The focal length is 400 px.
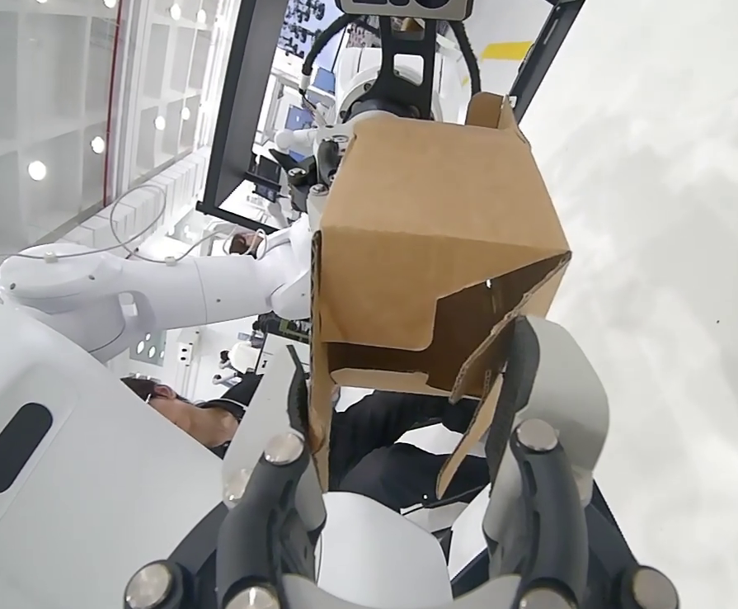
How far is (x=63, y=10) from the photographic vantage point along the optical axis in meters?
3.791

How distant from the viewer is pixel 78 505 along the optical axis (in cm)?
28.5

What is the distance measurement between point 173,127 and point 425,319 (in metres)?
6.317

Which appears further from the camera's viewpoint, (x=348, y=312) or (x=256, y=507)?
(x=348, y=312)

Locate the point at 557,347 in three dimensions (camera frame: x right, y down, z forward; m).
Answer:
(0.046, 0.012, 0.096)

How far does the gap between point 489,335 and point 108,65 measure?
5.897 m

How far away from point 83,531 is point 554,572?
33.8 centimetres

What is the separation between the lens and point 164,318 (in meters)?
0.493

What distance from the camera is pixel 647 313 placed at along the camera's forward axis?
0.915 ft

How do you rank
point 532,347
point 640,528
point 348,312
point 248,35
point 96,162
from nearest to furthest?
point 532,347
point 348,312
point 640,528
point 248,35
point 96,162

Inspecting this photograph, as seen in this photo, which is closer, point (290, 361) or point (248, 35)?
point (290, 361)

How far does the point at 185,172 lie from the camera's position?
208.02 inches

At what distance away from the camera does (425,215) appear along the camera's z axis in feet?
0.373

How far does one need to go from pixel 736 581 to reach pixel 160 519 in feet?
1.275

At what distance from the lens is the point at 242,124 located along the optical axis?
3.045 feet

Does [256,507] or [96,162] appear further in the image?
[96,162]

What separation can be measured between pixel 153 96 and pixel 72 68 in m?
0.925

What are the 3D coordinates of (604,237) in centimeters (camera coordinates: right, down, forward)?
(21.3, -5.9, 35.2)

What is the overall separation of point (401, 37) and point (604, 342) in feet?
0.872

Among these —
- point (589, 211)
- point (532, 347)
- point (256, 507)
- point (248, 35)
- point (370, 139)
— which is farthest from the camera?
point (248, 35)

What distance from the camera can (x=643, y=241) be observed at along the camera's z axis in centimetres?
30.6

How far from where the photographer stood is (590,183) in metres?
0.395

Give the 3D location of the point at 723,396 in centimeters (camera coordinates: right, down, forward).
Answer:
(20.8, 5.5, 20.8)
